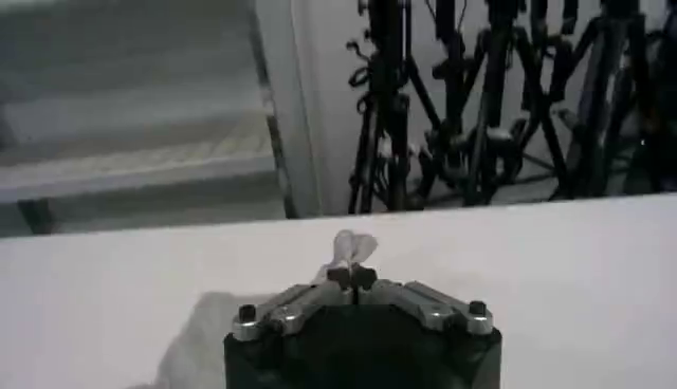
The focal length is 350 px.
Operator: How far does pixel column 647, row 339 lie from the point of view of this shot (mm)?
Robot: approximately 204 millimeters
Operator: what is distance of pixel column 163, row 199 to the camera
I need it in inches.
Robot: approximately 45.3 inches
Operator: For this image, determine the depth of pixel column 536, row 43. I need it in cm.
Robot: approximately 86.4 centimeters
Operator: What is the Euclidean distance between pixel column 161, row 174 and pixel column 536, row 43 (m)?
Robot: approximately 0.940 meters
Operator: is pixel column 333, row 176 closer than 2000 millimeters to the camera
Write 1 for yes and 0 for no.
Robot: 1
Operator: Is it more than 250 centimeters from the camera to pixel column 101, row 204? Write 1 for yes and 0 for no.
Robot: 0
